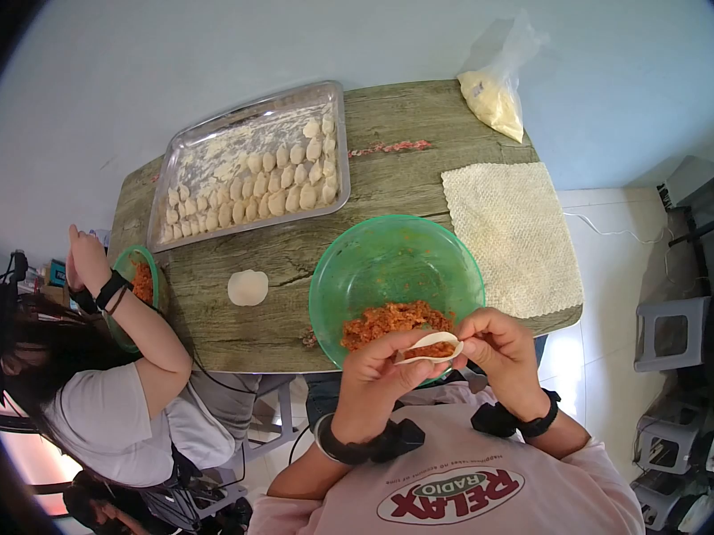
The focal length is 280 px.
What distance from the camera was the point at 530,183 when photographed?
0.43 metres

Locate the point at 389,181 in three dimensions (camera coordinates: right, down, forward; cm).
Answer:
(5.8, -15.6, 47.7)

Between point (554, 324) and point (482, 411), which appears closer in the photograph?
point (482, 411)

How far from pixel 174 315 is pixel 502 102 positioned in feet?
2.71

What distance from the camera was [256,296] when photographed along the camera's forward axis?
0.47m

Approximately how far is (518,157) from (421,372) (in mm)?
465

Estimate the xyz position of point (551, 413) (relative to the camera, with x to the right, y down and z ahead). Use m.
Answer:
(0.206, 0.163, 0.210)

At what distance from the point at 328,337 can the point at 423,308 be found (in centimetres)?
14.8

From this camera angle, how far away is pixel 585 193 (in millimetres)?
1109

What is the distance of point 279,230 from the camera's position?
1.620 feet

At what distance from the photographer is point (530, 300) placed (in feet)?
1.26

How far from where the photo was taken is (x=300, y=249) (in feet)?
1.57

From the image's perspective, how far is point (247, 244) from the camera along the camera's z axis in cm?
50.2

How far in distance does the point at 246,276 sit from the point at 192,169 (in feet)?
1.17

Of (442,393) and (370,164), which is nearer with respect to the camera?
(442,393)

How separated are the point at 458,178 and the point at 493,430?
1.326 ft

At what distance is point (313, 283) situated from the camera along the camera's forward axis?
0.38m

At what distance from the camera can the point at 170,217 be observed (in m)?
0.53

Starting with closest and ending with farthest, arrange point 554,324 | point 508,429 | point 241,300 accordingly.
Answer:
point 508,429 < point 554,324 < point 241,300

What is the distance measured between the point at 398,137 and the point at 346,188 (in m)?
0.17

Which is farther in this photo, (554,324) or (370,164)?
(370,164)

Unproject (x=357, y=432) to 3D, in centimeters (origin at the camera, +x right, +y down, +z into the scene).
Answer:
(-0.2, 15.2, 22.0)

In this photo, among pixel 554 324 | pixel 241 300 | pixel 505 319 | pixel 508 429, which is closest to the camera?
pixel 505 319
